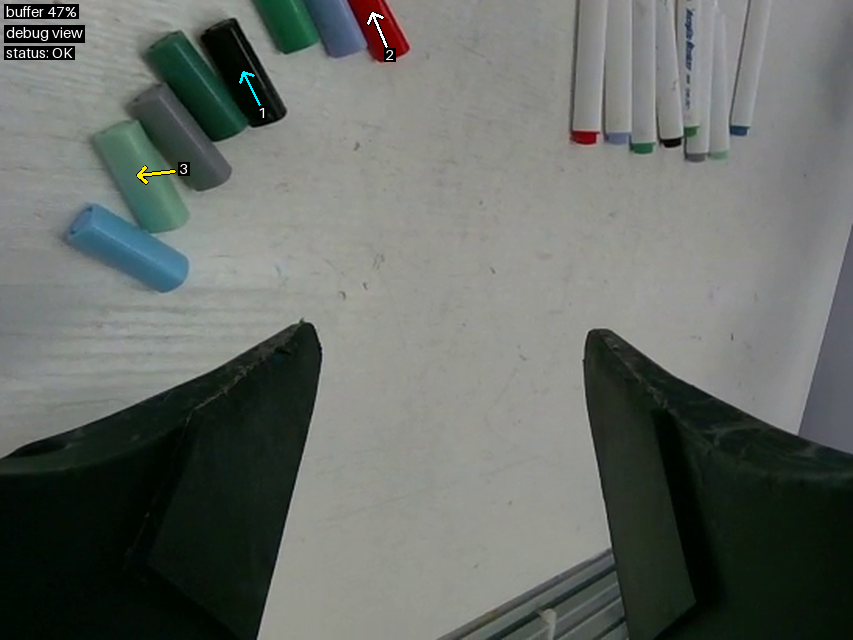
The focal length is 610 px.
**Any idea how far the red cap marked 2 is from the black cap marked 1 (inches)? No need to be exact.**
2 inches.

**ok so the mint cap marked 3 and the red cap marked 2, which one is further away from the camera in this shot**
The red cap.

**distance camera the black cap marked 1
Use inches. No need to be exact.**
7 inches.

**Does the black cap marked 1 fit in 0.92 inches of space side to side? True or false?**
True.

